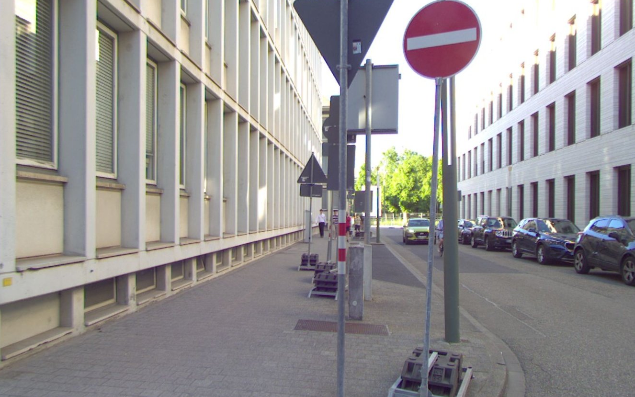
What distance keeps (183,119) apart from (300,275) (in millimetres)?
4415

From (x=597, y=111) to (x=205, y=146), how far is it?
1986cm

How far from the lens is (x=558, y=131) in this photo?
25904mm

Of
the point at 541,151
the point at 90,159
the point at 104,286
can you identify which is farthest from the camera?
the point at 541,151

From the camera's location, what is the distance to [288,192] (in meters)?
20.9

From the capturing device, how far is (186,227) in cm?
901

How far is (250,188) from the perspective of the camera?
14394 mm

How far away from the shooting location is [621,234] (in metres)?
11.8

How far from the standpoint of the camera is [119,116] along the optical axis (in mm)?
6634

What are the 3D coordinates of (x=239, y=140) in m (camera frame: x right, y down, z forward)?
(-2.16, -1.53, 13.14)

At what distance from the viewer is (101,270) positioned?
5596mm

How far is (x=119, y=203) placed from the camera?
21.4 feet

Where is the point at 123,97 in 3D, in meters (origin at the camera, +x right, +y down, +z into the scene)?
(-2.71, -1.35, 6.66)

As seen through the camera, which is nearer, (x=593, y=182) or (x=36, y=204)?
(x=36, y=204)

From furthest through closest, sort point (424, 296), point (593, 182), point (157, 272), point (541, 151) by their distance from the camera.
point (541, 151)
point (593, 182)
point (424, 296)
point (157, 272)

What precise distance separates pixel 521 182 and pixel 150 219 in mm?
29137

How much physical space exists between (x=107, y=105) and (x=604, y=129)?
2136 centimetres

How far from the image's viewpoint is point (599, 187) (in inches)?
877

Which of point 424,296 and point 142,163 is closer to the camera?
point 142,163

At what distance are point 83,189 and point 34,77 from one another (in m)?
1.22

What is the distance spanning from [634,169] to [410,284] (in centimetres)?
1425

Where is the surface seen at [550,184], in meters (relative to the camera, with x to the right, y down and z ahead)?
(13.23, -0.76, 27.24)

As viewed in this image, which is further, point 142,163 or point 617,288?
point 617,288
